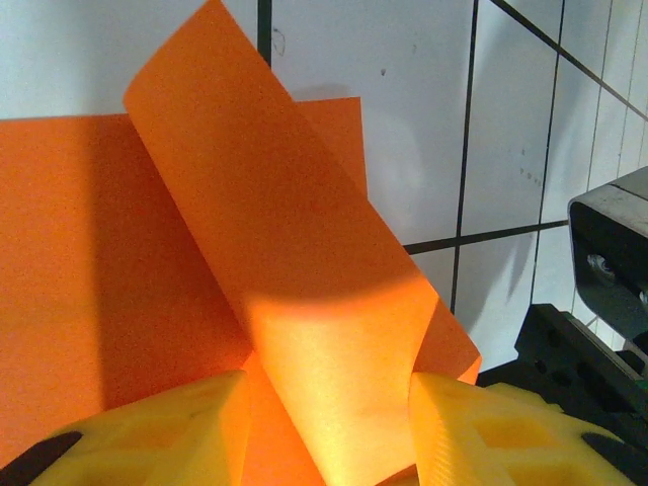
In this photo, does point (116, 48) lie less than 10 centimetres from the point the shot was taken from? Yes.
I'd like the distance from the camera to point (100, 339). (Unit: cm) 7.6 centimetres.
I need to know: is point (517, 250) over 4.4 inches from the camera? Yes.
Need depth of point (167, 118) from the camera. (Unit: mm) 72 millimetres.
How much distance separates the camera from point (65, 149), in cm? 6.8 centimetres.
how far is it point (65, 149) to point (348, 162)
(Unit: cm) 7.0 centimetres.
